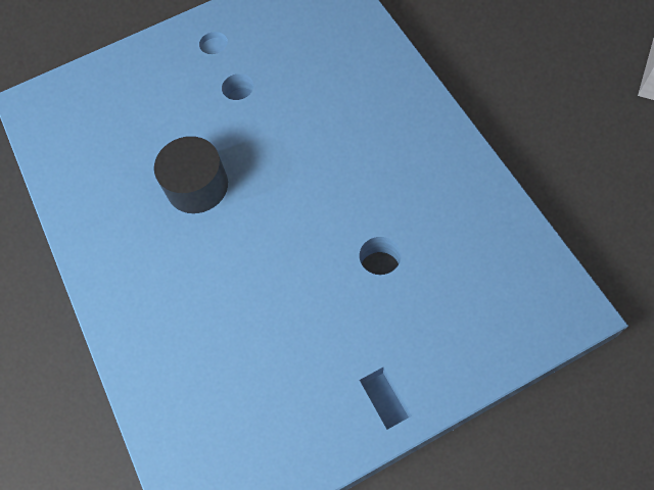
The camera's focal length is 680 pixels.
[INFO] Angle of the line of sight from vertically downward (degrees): 25
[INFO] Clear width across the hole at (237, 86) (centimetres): 1.3
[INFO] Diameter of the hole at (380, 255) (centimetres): 1.5
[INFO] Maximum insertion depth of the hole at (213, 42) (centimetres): 0.4
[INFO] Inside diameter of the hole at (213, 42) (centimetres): 1.2
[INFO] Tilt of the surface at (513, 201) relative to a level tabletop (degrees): 0
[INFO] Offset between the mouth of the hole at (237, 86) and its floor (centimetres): 1.0
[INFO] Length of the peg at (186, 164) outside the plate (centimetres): 1.6
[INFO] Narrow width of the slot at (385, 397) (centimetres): 0.9
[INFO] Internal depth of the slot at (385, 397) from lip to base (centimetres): 0.9
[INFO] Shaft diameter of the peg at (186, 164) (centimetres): 2.4
